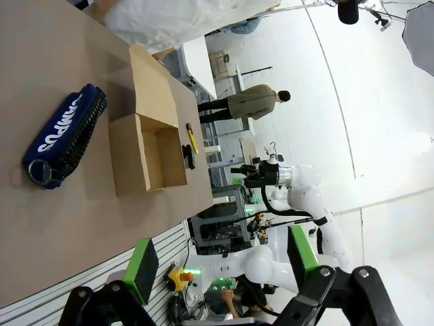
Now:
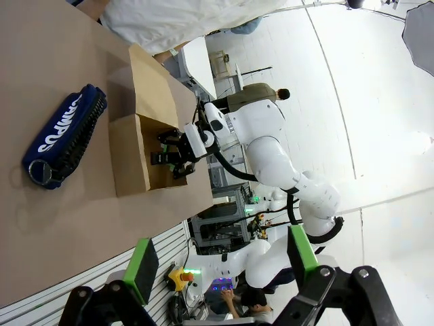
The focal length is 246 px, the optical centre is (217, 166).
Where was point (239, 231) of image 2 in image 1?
[238, 231]
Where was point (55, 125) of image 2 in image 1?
[55, 125]
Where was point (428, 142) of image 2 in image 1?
[428, 142]
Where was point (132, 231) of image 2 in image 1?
[132, 231]
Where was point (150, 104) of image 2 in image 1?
[151, 104]
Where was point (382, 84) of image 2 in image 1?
[382, 84]
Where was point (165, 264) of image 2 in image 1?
[165, 264]
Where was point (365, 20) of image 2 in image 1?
[365, 20]
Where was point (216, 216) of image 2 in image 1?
[216, 216]
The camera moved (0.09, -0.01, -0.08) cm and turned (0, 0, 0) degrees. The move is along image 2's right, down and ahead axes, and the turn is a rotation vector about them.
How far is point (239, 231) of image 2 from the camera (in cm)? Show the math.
Match in image 1: (238, 231)
Lens distortion: small
Without the rotation = (238, 231) rotated by (0, 0, 0) degrees = (238, 231)
Disparity in x = 238 − 239 = -1 px, too small to triangulate
Estimated depth ≈ 277.1 cm
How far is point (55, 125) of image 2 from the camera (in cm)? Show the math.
Match in image 1: (55, 125)
Lens distortion: too large to triangulate
Estimated depth ≈ 35.7 cm
